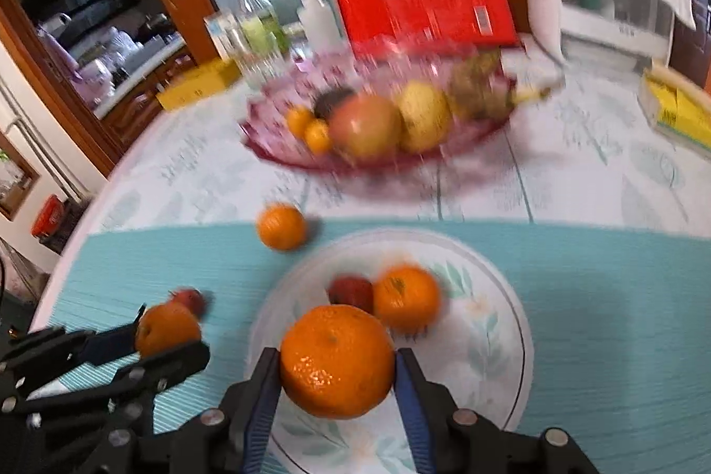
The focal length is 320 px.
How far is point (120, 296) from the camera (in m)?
0.314
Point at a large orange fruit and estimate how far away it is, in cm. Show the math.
Pixel: (337, 355)
Opposite edges: (280, 361), (394, 361)
Span in the image = 394 - 280 = 114 px
True span ≈ 4.2 cm
Distance = focal length · true span / span in the image = 320 · 4.2 / 114 = 11.8 cm
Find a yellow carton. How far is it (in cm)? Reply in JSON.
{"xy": [211, 77], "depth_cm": 51.6}
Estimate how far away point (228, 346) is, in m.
0.244
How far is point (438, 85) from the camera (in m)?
0.318
